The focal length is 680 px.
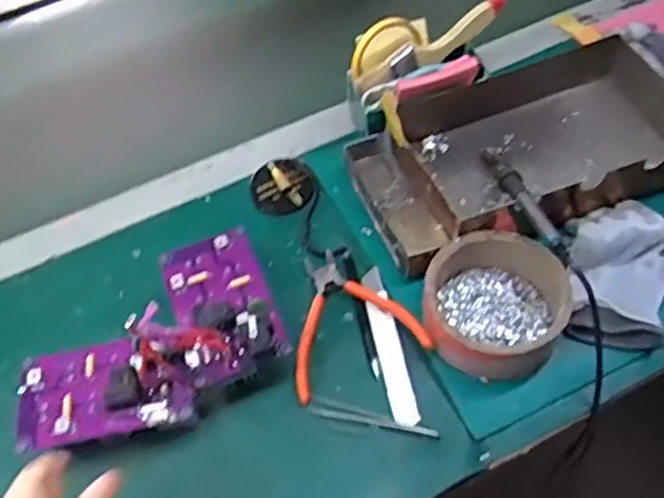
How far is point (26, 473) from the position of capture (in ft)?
1.46

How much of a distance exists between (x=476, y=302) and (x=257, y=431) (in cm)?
23.0

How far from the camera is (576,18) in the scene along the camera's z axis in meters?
0.88

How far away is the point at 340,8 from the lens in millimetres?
1280

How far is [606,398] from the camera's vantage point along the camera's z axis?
581 mm

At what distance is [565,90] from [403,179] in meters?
0.21

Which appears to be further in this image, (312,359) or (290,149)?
(290,149)

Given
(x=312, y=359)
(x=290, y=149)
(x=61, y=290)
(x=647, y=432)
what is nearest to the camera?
(x=312, y=359)

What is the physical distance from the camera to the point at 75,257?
0.71 meters

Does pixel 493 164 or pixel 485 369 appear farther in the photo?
pixel 493 164

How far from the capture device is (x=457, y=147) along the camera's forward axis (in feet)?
2.41

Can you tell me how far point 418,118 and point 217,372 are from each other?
1.196 feet

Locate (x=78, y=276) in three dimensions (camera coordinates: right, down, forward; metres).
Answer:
(-0.256, 0.028, 0.694)

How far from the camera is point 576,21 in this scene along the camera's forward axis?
0.87m

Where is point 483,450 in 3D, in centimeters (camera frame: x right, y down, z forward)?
(12.5, 16.7, 55.4)

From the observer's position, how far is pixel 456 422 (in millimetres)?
566

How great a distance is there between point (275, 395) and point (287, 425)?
0.095ft

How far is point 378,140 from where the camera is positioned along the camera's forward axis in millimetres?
719

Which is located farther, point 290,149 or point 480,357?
point 290,149

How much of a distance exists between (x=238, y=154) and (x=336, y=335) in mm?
254

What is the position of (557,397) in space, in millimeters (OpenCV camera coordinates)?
(194, 128, 579)

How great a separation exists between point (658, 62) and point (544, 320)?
33.1 cm

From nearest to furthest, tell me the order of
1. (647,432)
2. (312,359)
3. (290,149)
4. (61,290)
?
(312,359), (61,290), (290,149), (647,432)
